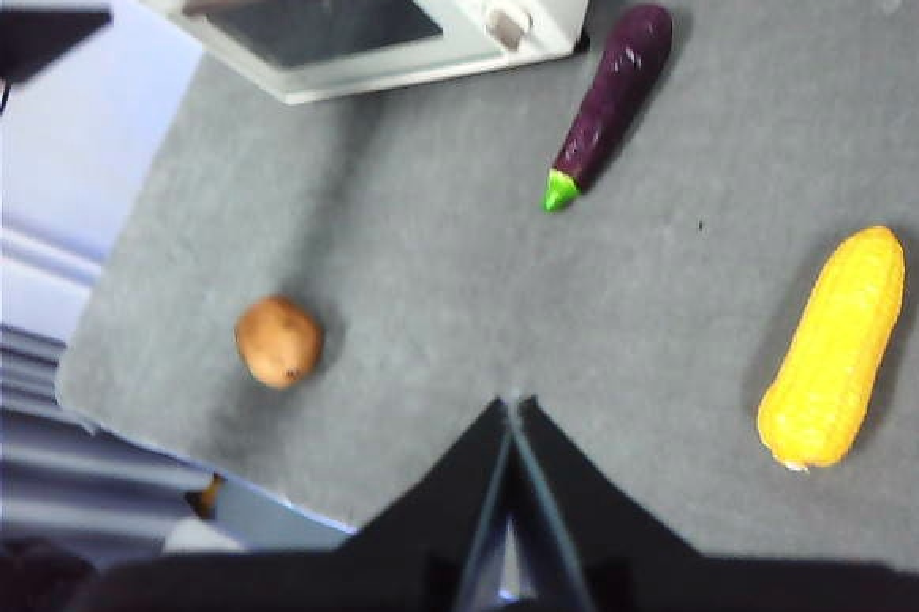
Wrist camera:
Query: Is the potato wider than 2.3 in across?
[A] No [B] Yes
Result: [B] Yes
Query: With the wrist camera held in place, toward which side should the potato be moved to centre it horizontally in the image?
[A] left [B] right
Result: [B] right
